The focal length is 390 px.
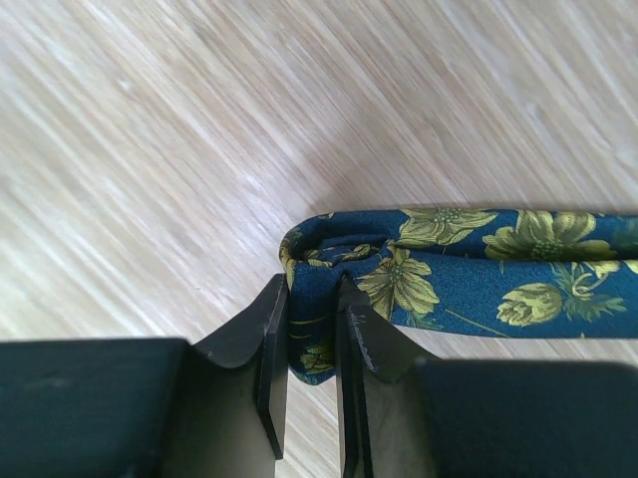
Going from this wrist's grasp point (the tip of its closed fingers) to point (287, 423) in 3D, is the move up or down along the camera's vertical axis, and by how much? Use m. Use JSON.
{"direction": "down", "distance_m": 0.076}

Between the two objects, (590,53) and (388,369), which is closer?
(388,369)

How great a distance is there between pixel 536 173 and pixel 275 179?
10.7 cm

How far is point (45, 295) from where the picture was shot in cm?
19.2

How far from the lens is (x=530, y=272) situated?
0.151 metres

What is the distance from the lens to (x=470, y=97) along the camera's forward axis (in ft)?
0.497

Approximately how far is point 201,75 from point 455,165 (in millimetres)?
110

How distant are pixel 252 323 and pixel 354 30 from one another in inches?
4.65

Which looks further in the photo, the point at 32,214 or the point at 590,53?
the point at 32,214

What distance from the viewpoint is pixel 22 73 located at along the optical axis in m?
0.165

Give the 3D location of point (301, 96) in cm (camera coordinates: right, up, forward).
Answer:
(-0.8, 5.8, 15.7)

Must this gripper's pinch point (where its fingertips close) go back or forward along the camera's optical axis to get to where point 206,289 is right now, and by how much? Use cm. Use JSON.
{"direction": "forward", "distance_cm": 3.3}

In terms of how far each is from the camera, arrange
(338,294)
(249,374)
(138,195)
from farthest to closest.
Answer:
(138,195) → (338,294) → (249,374)

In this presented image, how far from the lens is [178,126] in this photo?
16.5cm

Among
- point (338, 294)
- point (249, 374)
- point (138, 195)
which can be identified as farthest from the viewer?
point (138, 195)

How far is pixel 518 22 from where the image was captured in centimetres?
14.3

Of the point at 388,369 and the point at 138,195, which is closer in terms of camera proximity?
the point at 388,369

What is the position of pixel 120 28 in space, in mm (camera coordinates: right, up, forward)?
(-81, 85, 157)

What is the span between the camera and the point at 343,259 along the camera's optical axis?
148mm

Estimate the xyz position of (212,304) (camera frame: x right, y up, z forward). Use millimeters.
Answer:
(-51, -31, 184)

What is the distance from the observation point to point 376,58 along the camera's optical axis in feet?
0.495

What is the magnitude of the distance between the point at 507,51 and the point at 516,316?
103 mm

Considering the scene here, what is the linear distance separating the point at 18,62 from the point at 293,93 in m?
0.118

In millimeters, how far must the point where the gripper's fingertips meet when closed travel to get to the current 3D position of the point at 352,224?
31

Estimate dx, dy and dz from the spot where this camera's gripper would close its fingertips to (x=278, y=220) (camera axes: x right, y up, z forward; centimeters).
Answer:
(-1.6, 2.6, 2.2)

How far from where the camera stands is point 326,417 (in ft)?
0.637

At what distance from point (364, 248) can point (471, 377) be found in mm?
120
